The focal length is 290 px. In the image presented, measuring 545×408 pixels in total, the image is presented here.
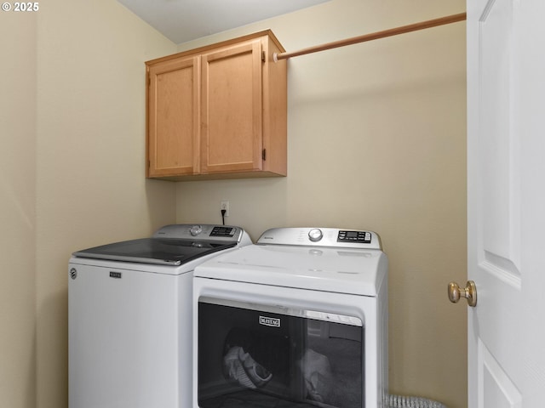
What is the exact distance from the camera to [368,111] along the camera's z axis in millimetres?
1725

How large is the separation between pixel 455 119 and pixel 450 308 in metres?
1.02

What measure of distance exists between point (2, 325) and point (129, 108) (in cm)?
135

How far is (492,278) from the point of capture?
0.66 metres

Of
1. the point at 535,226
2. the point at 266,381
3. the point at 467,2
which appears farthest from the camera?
the point at 266,381

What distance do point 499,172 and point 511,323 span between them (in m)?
0.32

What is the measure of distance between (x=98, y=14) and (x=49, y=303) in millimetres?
1648

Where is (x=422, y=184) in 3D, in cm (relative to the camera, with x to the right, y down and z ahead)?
(84, -11, 161)

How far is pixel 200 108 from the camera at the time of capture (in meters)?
1.82

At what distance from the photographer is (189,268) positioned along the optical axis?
1.27 m

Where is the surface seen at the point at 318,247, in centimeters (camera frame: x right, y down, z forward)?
(26, 24, 160)

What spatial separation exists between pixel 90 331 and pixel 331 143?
5.40 feet

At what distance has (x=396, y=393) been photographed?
5.29 ft

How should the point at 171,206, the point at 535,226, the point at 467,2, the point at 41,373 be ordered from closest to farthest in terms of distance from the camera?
the point at 535,226 → the point at 467,2 → the point at 41,373 → the point at 171,206

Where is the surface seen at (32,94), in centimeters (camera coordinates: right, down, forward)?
(-116, -53, 139)

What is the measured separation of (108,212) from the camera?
5.75 ft

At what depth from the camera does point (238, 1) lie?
1.78 meters

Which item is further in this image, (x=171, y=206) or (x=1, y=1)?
(x=171, y=206)

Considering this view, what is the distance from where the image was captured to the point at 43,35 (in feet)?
4.69

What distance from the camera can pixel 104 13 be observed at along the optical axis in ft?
5.63

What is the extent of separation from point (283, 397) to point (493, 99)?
116cm

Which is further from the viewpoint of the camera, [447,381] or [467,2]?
[447,381]

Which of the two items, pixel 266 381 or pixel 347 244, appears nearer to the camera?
pixel 266 381
